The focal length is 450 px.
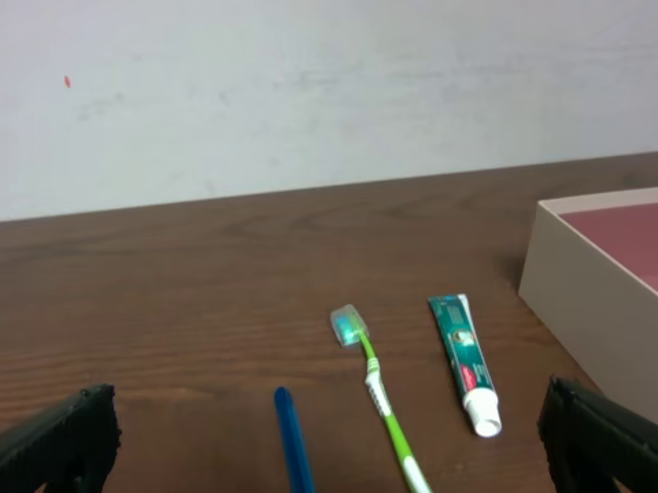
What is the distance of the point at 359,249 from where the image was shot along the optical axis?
1.584 feet

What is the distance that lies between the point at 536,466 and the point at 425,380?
0.087m

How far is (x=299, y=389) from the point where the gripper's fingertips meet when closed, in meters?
0.237

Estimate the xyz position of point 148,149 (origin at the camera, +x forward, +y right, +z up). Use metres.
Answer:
(0.578, -0.237, 0.127)

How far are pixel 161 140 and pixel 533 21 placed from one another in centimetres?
50.2

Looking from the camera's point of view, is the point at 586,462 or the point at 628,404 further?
the point at 628,404

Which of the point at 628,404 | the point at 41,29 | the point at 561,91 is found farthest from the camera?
the point at 561,91

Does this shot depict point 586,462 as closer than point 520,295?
Yes

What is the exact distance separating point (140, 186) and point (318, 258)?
0.959 ft

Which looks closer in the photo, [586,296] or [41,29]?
[586,296]

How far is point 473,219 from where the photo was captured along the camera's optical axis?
529mm

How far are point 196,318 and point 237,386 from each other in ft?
0.312

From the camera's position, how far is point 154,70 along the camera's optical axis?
0.532 metres

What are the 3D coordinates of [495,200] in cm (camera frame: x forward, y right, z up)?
(57.0, 21.1, 5.8)

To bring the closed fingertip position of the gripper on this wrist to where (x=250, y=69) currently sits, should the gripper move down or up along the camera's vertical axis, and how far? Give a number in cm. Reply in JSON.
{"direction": "up", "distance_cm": 25.3}

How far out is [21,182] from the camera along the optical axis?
1.883ft

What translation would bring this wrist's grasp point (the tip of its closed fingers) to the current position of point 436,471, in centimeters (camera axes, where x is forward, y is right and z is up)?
(16.7, 6.6, -9.9)

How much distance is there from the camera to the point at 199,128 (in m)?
0.573

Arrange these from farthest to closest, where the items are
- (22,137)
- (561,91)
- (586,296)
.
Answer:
(561,91), (22,137), (586,296)

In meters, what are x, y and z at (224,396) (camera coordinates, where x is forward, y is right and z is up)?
(0.319, -0.076, -0.108)

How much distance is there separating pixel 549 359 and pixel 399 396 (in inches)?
4.72

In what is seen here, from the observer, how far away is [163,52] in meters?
0.524

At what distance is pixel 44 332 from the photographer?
1.272 ft

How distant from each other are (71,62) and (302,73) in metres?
0.273

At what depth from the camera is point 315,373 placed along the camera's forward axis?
333mm

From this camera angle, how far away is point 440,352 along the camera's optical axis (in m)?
0.346

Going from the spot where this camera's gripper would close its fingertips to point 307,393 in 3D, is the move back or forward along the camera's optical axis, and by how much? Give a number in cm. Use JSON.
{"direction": "forward", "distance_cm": 22.2}
